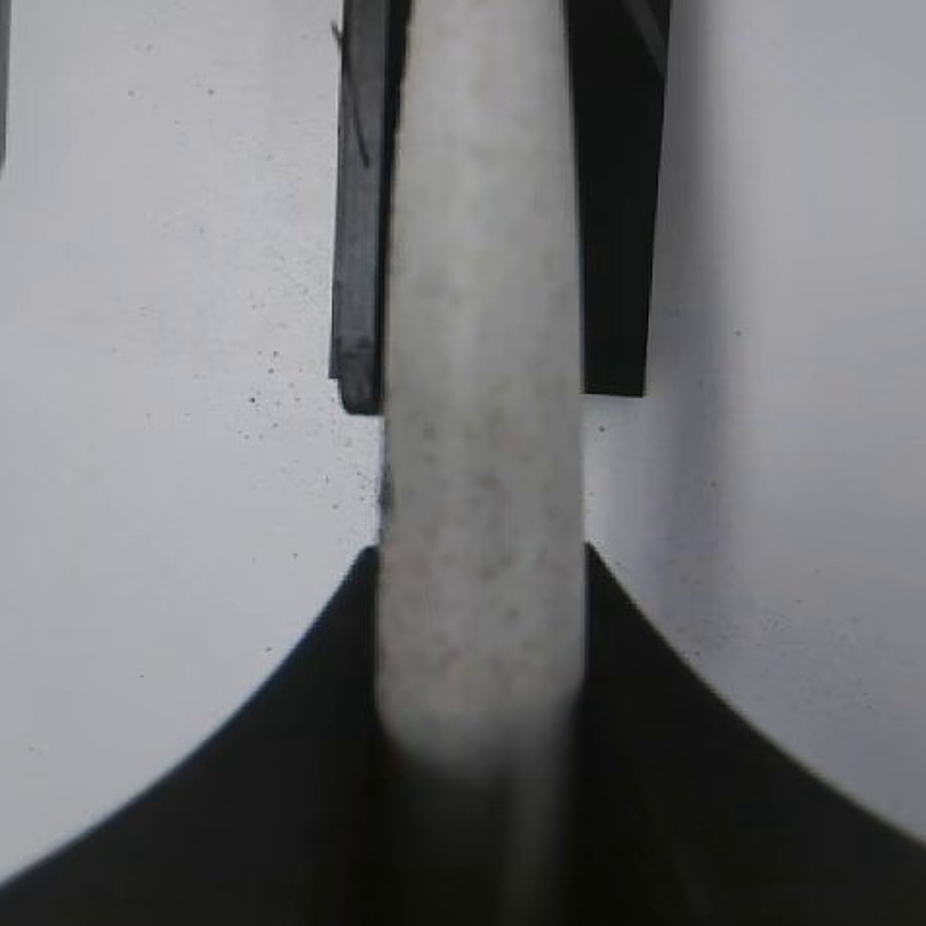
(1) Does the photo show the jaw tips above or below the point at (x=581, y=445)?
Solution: Below.
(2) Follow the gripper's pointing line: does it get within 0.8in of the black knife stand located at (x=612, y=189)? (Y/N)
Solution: N
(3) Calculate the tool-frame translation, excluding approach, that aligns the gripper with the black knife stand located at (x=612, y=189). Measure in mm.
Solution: Right by 34mm; up by 30mm.
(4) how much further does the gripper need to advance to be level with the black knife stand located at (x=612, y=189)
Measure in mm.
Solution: Approx. 132mm.
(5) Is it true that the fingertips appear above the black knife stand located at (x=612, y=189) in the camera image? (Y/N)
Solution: N.
